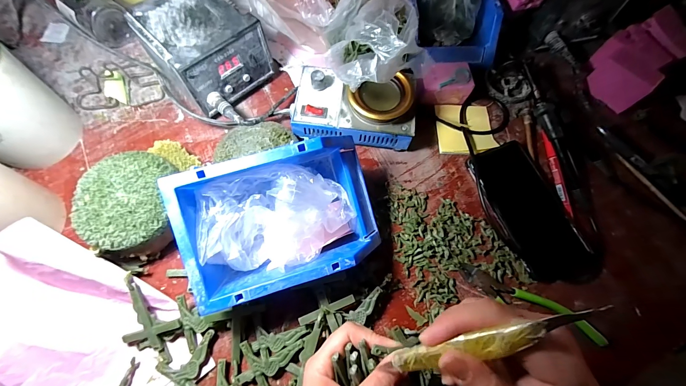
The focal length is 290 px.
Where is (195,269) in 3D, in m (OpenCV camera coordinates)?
(-0.127, 0.065, 0.251)

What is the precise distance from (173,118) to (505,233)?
454 millimetres

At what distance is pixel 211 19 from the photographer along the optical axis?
13.72 inches

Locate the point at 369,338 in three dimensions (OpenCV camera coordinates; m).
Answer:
(0.022, 0.121, 0.243)

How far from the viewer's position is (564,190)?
373 millimetres

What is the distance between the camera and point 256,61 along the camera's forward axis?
0.383 m

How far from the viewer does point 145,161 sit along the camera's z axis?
1.010 feet

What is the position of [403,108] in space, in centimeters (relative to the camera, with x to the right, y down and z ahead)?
(7.1, -10.0, 34.4)

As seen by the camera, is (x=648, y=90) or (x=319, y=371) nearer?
(x=319, y=371)

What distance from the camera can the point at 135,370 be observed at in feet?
0.955

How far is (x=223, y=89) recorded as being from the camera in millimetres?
376

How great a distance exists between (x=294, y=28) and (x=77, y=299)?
411mm

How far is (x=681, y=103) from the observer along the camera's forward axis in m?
0.434

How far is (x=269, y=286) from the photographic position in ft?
0.852

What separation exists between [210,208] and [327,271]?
12.0 centimetres

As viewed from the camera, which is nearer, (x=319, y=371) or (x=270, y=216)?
(x=319, y=371)

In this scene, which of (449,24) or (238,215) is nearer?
(238,215)

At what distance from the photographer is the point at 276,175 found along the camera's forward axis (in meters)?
0.274

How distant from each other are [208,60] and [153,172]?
0.464ft

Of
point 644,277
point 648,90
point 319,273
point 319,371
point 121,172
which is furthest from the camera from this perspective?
point 648,90

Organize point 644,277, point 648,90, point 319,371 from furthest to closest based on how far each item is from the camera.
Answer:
point 648,90 → point 644,277 → point 319,371

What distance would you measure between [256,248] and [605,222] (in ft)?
1.388

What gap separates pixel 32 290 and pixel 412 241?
0.386m
